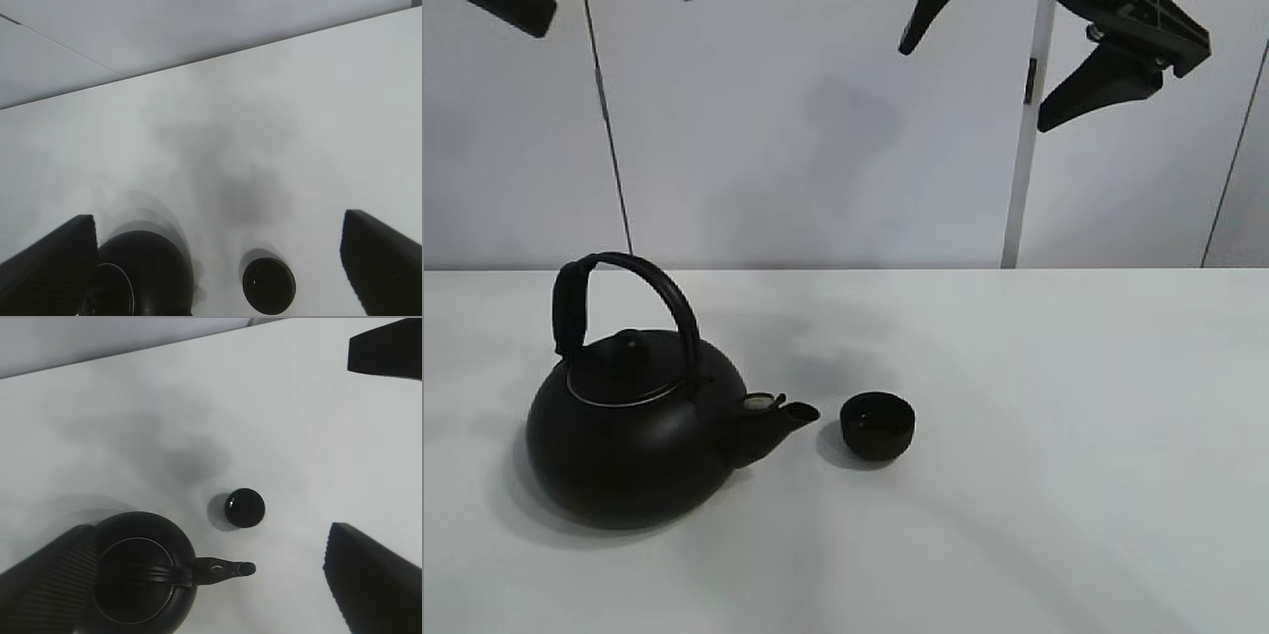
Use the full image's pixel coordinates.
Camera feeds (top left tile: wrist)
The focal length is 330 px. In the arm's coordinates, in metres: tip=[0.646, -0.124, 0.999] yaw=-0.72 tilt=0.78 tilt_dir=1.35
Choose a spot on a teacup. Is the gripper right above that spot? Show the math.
Teacup: at (268, 285)
Going straight down, the gripper lands at: (309, 242)
Error right in the image: about -0.040 m
Error up in the image: about -0.041 m
Image right, in the arm's axes = (cos(yaw), sin(yaw)) = (cos(-0.72), sin(-0.72)) = (0.752, -0.659)
Image up, in the arm's axes = (-sin(yaw), cos(yaw)) = (0.659, 0.752)
Move = error right * image right + error up * image up = -0.040 * (0.752, -0.659) + (-0.041) * (0.659, 0.752) = (-0.057, -0.004) m
Goal = tip + move = (0.646, -0.124) + (-0.057, -0.004) = (0.589, -0.128) m
Distance to move = sqrt((-0.057)^2 + (-0.004)^2) = 0.057 m
Lined up (within 0.02 m)? 0.057 >= 0.02, so no
